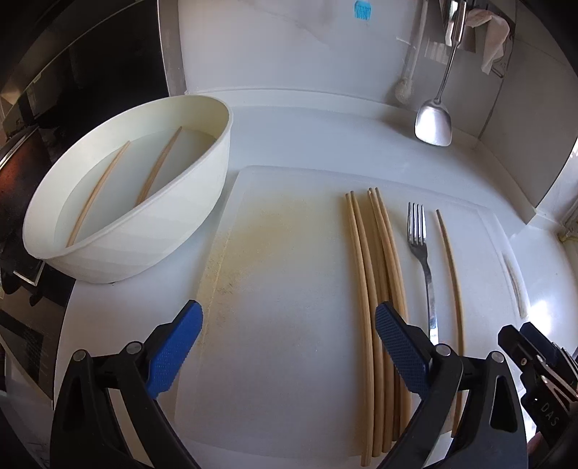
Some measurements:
If you stretched a string from the spot at pixel column 192, row 406 straight to the spot at pixel column 145, row 130, how long would it be? Give it in cm. Answer in JSON.
=> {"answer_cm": 38.2}
How far is the spot at pixel column 207, row 112 away from the spot at pixel column 275, row 213? Give it in cm. Answer in JSON.
=> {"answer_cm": 18.2}
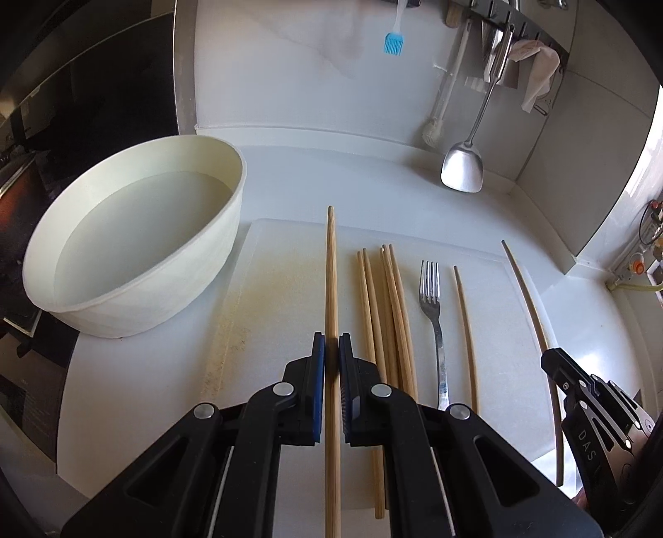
If you stretched a string from the spot at pixel column 344, row 288 straight to the spot at pixel column 277, row 210, how long would it be? Give it in cm. Answer in JSON.
=> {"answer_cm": 14.1}
How far is the spot at pixel column 501, row 335 away from the spot at pixel column 210, row 124? Give it in cm. Answer in JSON.
=> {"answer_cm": 58.7}
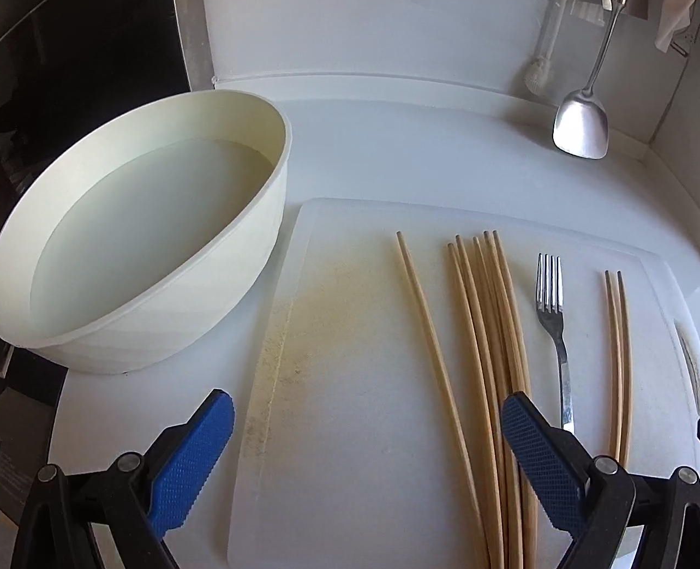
If you stretched a string from the spot at pixel column 306, row 244 straight to the spot at pixel column 574, row 178, how long would it be? Give it in cm. Answer in JSON.
=> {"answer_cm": 34.1}
How far is the spot at pixel column 107, row 291 away from the spot at pixel column 425, row 34? Give it in cm. Answer in JSON.
=> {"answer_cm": 46.2}
